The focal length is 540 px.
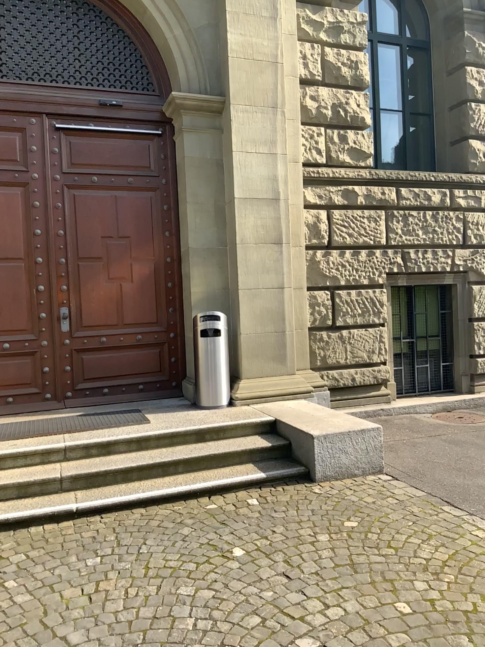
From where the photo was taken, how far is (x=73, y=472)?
442 cm

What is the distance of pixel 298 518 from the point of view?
3773 millimetres

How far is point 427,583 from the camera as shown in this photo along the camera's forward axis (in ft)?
9.34

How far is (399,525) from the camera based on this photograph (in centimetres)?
358

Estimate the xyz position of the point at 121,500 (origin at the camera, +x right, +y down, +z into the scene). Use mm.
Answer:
(-906, 1386, 4070)

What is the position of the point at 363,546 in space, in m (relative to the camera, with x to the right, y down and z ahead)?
(0.75, 1.41, 3.31)

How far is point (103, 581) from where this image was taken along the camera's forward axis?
9.97ft

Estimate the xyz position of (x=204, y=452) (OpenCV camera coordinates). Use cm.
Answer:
(-33, 121, 480)

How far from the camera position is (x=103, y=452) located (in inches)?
186

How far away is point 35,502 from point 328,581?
89.2 inches

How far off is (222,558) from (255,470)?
1389 millimetres

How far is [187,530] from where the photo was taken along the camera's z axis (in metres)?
3.63

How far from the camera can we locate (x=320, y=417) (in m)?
4.97

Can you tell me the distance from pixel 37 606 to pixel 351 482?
259cm

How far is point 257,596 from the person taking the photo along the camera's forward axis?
2822 millimetres
